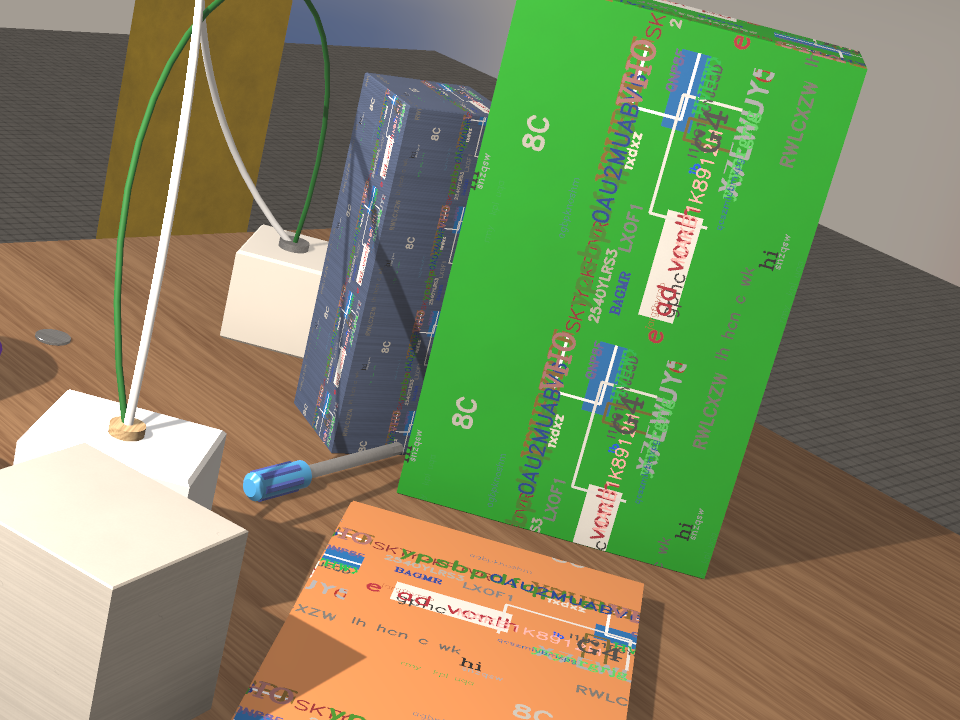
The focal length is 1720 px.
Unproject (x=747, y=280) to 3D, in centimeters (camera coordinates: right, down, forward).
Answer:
(14.6, -4.3, 93.7)

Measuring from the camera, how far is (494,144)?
3.060 ft

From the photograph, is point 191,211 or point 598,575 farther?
point 191,211

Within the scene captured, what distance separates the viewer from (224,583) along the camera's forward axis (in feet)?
2.39

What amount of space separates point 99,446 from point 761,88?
0.39 meters

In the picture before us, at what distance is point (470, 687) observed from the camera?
31.44 inches

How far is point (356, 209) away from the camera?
102.1 cm

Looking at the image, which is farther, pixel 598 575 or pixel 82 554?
pixel 598 575

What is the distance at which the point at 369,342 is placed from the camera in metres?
1.02

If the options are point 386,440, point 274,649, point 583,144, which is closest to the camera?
point 274,649

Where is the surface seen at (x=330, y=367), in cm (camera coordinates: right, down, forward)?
(-9.1, 0.5, 104.4)

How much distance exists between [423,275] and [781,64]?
246 millimetres

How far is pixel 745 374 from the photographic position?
3.132ft

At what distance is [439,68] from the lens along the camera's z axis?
22.719ft

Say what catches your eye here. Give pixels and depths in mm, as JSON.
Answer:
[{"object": "box", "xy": [626, 272], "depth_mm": 945}, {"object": "coin", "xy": [53, 337], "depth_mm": 1097}]

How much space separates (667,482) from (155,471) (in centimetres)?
32.2

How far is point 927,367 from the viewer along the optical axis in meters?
4.71

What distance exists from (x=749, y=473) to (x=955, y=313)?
4336 mm
